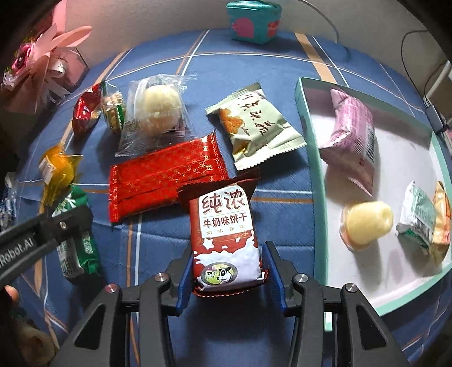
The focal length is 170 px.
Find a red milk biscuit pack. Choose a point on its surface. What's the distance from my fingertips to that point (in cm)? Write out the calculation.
Where the fingertips would meet: pixel (230, 246), depth ~ 12.9 cm
Red milk biscuit pack: pixel (225, 237), depth ~ 9.9 cm
Forward = object depth - fingertip depth = 9.9 - 12.9 = -3.0 cm
Right of the fingertips ~ -0.3 cm
Down from the fingertips ~ -1.4 cm
Distance = sqrt(forward**2 + right**2 + down**2) = sqrt((-3.0)**2 + (-0.3)**2 + (-1.4)**2) = 3.3 cm
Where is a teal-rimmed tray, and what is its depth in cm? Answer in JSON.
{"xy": [318, 181], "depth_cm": 11.8}
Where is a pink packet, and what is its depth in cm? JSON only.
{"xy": [353, 135], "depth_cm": 10.7}
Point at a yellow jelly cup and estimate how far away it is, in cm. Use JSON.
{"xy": [367, 222], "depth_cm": 9.8}
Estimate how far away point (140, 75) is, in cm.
20.6
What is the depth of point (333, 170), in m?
0.14
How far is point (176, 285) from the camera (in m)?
0.07
